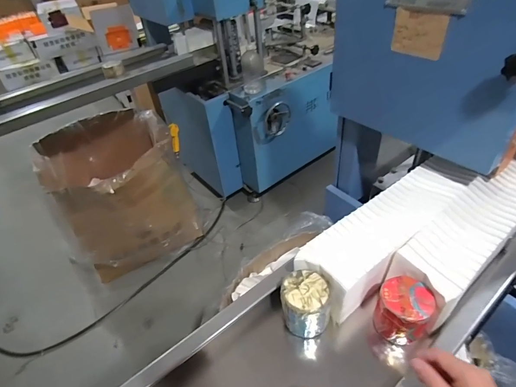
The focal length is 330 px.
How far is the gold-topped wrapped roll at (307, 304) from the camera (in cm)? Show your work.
Endpoints: (304, 269), (304, 338)
True size ≈ 12.7 cm
Apparent size = 338 - 269 = 69 px
Depth = focal length · true size / apparent size = 330 · 12.7 / 69 = 60.7 cm
